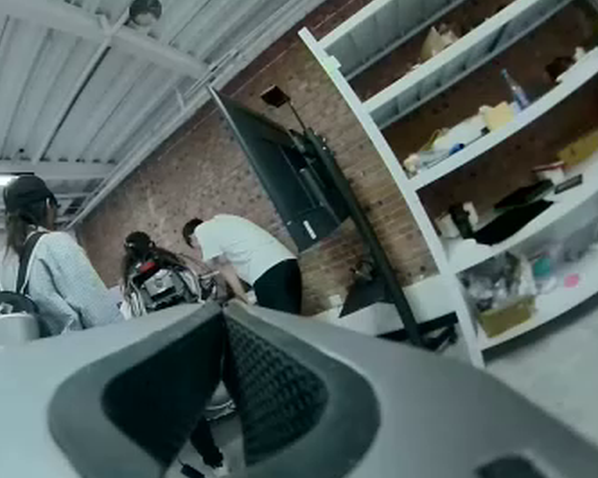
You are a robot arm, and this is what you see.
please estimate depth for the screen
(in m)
1.15 m.
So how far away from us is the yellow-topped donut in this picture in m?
I can't find the yellow-topped donut in this picture.
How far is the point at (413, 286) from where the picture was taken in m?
2.01 m.
